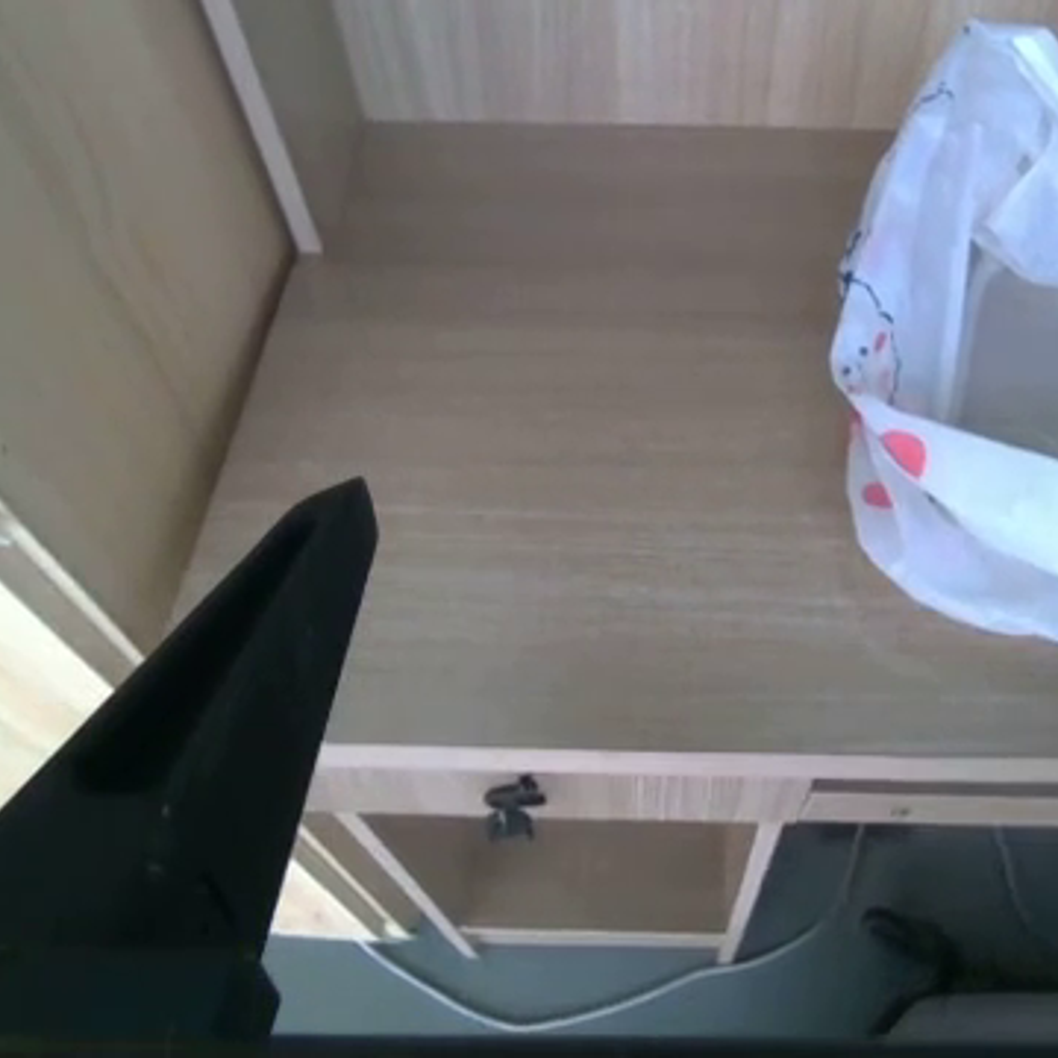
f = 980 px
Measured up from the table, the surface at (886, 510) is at 35 millimeters.
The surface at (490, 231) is 0 millimeters above the table.
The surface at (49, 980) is 339 millimeters above the table.
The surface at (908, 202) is 95 millimeters above the table.
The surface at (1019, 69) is 120 millimeters above the table.
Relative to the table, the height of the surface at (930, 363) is 41 millimeters.
